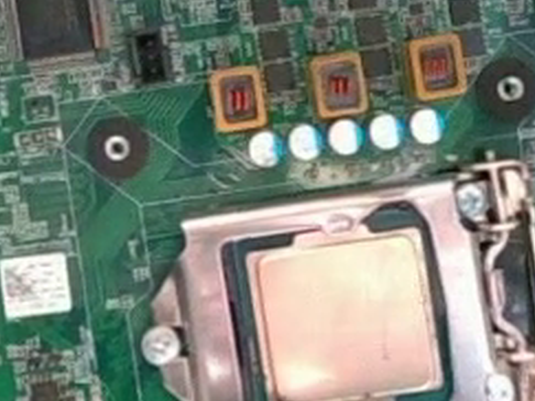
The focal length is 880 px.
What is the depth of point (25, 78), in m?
0.17
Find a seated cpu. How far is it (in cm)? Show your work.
Pixel: (351, 320)
Opposite edges: (259, 330), (431, 305)
Span in the image = sqrt((431 - 259)^2 + (330 - 305)^2) = 174 px
Actual span ≈ 3.2 cm
Distance from the camera = focal length * actual span / span in the image = 880 * 3.2 / 174 = 16.2 cm
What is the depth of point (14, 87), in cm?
16.7
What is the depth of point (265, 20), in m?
0.17
